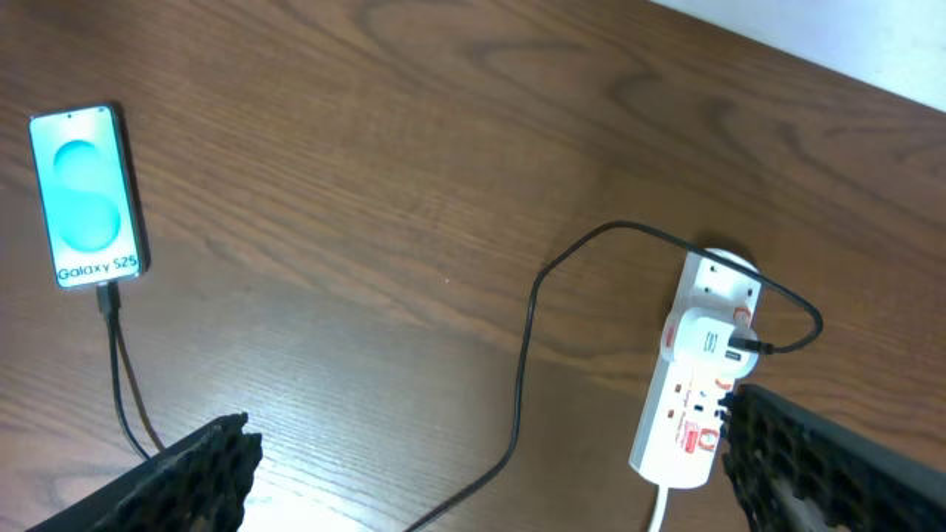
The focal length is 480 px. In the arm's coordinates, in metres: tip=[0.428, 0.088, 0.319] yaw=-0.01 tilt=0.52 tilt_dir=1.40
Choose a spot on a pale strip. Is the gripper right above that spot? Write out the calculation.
Pale strip: pixel (692, 387)
Spot straight below the gripper: (435, 335)
Error right in the picture: about 0.217 m
Error up in the picture: about -0.043 m
Picture right, in the arm's axes = (cos(yaw), sin(yaw)) = (cos(-0.01), sin(-0.01)) = (1.000, -0.010)
Picture up, in the arm's axes = (-sin(yaw), cos(yaw)) = (0.010, 1.000)
Move = error right * picture right + error up * picture up = 0.217 * (1.000, -0.010) + (-0.043) * (0.010, 1.000) = (0.217, -0.045) m
Goal = tip + move = (0.428, 0.088) + (0.217, -0.045) = (0.645, 0.043) m
Length of the move = sqrt(0.217^2 + (-0.045)^2) = 0.222 m
Lined up (within 0.02 m)? 0.222 >= 0.02, so no
